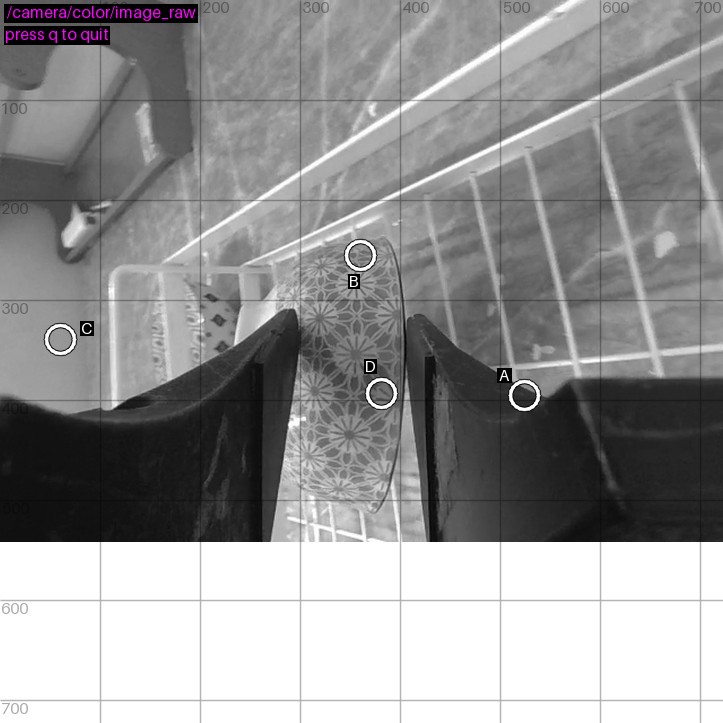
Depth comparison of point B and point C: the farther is point C.
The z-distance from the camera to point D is 5.6 inches.
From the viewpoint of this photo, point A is 3.1 inches away.
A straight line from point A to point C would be 37.3 inches long.
